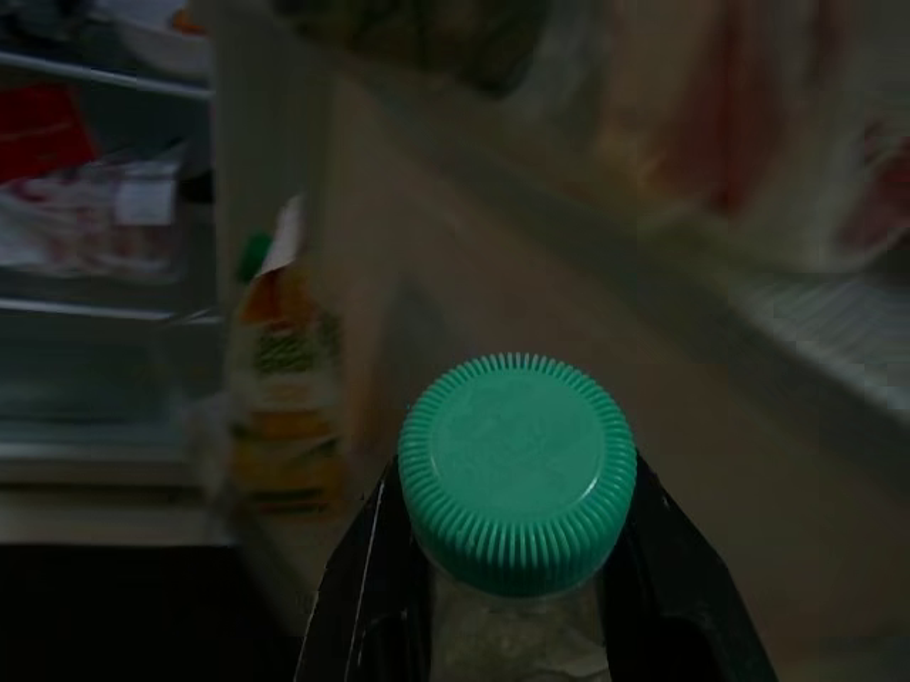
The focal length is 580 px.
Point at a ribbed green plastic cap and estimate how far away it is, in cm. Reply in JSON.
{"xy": [516, 448], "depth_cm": 7.3}
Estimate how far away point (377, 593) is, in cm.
7.1
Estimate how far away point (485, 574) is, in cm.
6.4
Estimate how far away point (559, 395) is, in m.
0.080
